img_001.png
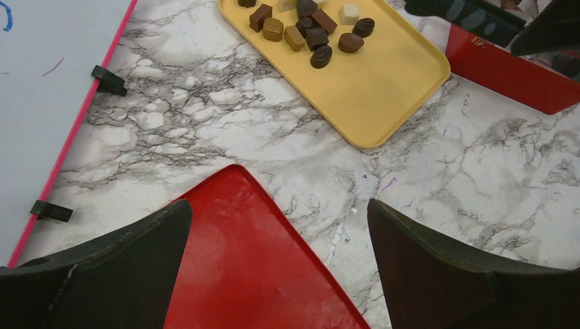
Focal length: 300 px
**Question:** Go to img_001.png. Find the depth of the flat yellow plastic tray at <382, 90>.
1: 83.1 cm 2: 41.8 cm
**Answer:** 2

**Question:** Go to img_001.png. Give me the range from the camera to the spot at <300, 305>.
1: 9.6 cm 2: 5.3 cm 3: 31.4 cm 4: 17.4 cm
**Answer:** 3

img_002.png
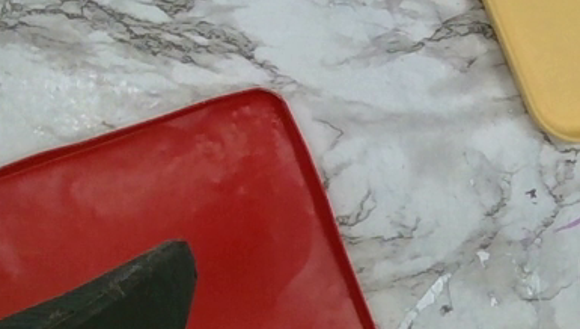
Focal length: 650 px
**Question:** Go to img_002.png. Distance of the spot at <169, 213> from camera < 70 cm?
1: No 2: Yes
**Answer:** 2

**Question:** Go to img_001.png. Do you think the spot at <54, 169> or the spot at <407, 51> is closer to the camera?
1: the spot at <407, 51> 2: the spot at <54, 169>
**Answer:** 2

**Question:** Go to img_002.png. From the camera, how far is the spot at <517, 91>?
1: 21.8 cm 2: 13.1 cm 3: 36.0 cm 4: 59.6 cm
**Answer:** 3

